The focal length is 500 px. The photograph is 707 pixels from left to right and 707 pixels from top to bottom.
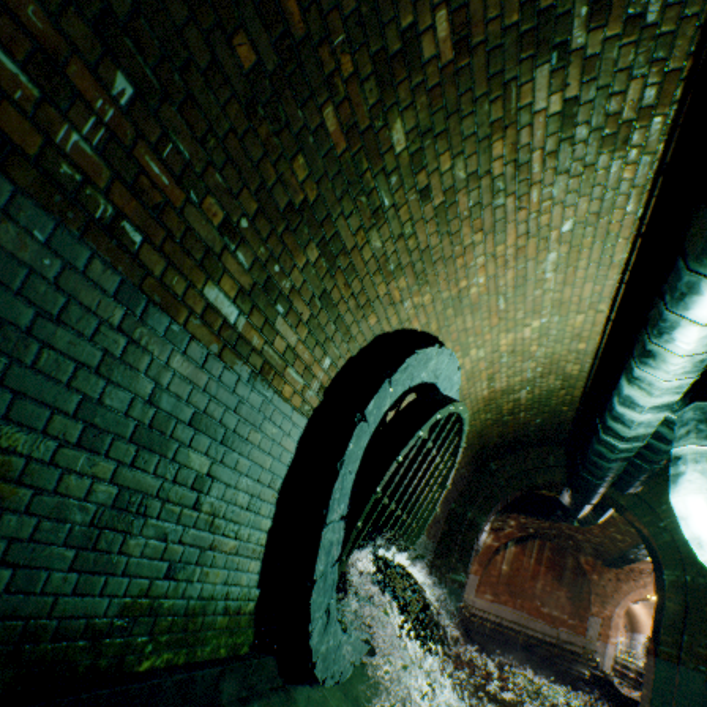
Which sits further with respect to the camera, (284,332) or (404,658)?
(404,658)

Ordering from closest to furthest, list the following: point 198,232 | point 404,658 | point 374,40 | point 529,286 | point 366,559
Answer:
point 198,232, point 374,40, point 366,559, point 529,286, point 404,658

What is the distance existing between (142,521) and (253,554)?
3.88 ft

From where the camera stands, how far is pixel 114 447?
1986mm

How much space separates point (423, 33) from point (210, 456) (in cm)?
243

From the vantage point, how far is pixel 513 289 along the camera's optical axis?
5142 millimetres

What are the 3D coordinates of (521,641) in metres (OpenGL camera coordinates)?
(7.10, -12.26, -20.86)

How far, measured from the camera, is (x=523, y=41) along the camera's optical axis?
3.05m

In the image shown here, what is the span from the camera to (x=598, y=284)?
526 centimetres

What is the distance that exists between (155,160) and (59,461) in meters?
1.18

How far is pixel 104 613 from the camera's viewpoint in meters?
2.06

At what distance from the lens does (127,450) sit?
6.73ft

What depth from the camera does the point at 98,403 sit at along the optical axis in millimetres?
1883

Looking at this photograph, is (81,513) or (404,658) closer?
(81,513)

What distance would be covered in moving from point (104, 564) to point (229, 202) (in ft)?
5.56

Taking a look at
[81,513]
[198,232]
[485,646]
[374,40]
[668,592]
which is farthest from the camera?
[485,646]

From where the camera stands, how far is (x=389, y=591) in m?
5.66

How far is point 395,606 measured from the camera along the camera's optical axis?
24.8ft

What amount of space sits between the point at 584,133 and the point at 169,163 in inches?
115

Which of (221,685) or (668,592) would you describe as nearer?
(221,685)

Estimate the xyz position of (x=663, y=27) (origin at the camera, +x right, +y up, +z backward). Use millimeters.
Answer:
(1691, 1771, -3103)

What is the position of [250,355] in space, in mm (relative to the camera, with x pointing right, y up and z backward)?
(-576, -21, -2763)

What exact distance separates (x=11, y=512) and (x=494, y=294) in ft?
14.6
